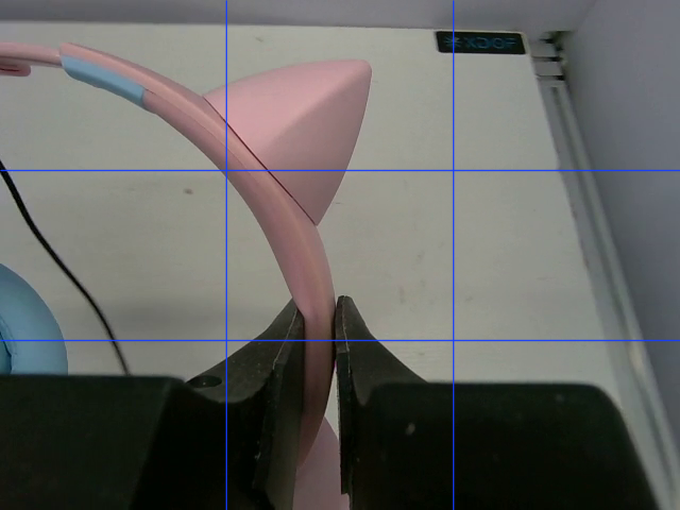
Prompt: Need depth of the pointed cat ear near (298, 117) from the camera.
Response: 4.6 inches.

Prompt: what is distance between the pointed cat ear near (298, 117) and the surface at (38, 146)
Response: 16.8 inches.

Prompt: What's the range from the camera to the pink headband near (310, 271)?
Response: 4.7 inches.

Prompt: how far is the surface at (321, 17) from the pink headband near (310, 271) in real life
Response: 18.5 inches.

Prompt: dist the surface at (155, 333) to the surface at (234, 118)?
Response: 11.8 inches.

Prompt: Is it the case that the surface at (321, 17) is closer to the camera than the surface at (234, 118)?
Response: No.

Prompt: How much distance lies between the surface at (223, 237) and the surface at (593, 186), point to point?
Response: 15.5 inches.

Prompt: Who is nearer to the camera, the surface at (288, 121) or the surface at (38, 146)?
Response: The surface at (288, 121).

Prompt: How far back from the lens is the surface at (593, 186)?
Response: 17.7 inches.

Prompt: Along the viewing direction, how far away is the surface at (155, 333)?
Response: 14.2 inches.

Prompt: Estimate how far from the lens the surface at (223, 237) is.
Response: 15.6 inches.

